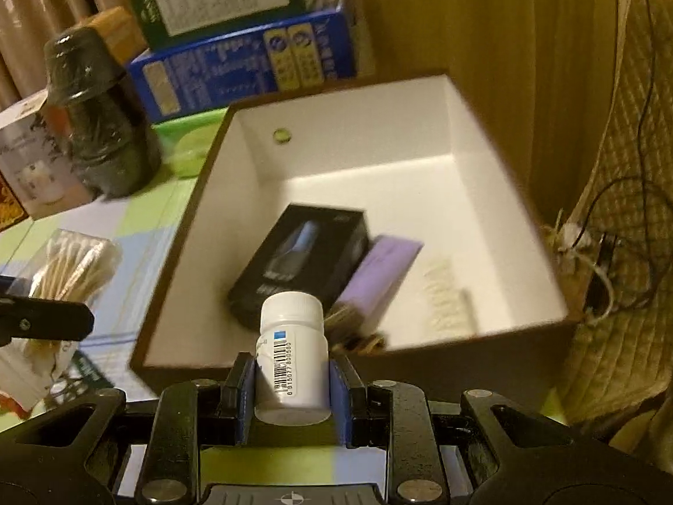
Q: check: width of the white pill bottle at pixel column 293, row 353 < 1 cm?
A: nope
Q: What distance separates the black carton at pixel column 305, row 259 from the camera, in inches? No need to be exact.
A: Its depth is about 14 in.
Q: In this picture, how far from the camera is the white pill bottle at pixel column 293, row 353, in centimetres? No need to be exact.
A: Close to 13 cm.
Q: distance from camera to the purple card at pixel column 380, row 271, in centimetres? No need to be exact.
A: 37 cm or so.
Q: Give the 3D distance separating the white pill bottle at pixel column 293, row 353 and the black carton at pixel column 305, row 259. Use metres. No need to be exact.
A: They're about 0.23 m apart.
